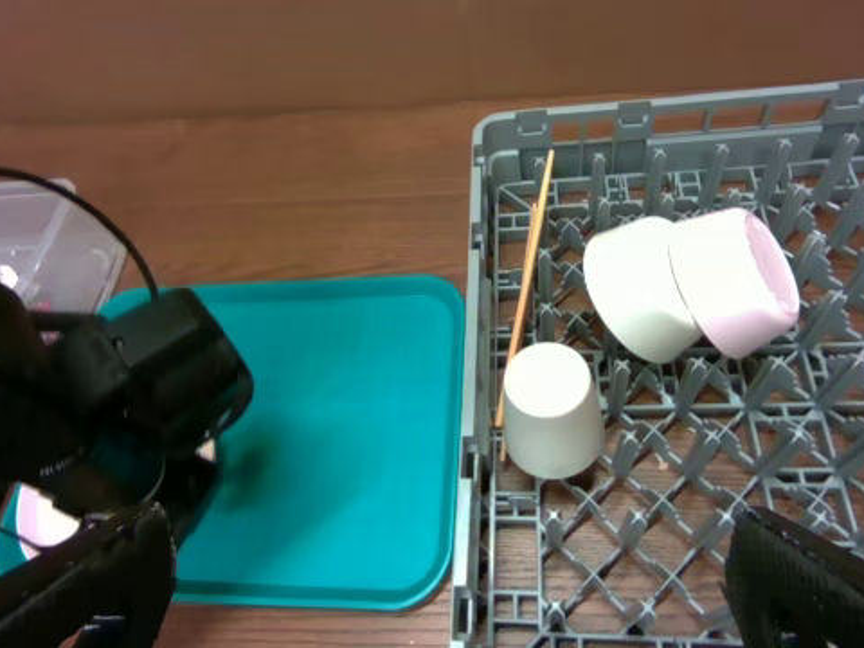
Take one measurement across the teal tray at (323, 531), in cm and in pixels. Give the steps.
Physical span ≈ 30.1 cm
Edge pixels: (312, 605), (329, 281)
Apparent span = √((329 - 312)² + (605 - 281)²) = 324 px
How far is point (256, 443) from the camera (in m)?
0.53
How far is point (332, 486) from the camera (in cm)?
49.8
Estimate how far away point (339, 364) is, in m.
0.56
